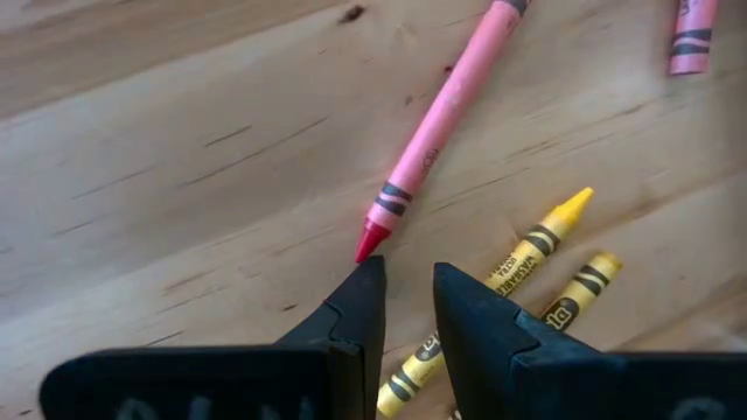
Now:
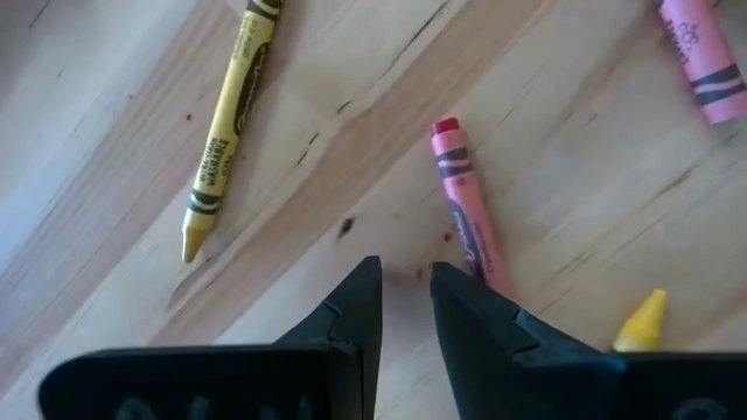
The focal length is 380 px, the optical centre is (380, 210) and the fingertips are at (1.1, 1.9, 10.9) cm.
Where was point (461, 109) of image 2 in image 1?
out of view
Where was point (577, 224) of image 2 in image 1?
[556, 114]
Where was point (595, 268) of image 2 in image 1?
[551, 157]
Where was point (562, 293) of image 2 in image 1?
[517, 170]
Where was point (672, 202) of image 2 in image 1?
[621, 127]
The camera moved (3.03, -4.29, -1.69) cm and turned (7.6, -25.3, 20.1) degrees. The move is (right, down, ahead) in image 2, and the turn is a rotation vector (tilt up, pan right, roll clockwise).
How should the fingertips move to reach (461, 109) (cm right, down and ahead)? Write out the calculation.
In image 1: out of view, so can't triangulate
Estimated depth: about 10.3 cm
Right of the camera = (x - centre x) * depth / focal length = (461 - 380) * 10.3 / 380 = 2.2 cm
Down from the camera = (y - centre y) * depth / focal length = (109 - 210) * 10.3 / 380 = -2.7 cm
From the fingertips = (right, down, depth) - fingertips = (2.2, -2.7, 10.3) - (1.1, 1.9, 10.9) = (1.1, -4.6, -0.6) cm
Would the fingertips close on that exact spot? no
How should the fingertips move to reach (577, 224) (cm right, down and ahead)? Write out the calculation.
In image 1: (556, 114)
Lens distortion: small
With the camera's turn undone = (556, 114) rotated by (-7.6, 25.3, -20.1) degrees = (755, 35)
Shift in y = 35 - 224 = -189 px
Pixels from centre = 35 - 210 = -175 px
Depth = (focal length * move down - pixels from centre * move ahead) / shift = (380 * (-4.29) - (-175) * (-1.69)) / (-189) = (-1630.2 - 295.75) / (-189) = -1925.95 / (-189) = 10.2 cm
Right of the camera = (x - centre x) * depth / focal length = (577 - 380) * 10.2 / 380 = 5.3 cm
Down from the camera = (y - centre y) * depth / focal length = (224 - 210) * 10.2 / 380 = 0.4 cm
From the fingertips = (right, down, depth) - fingertips = (5.3, 0.4, 10.2) - (1.1, 1.9, 10.9) = (4.2, -1.5, -0.7) cm
Would the fingertips close on that exact spot? maybe
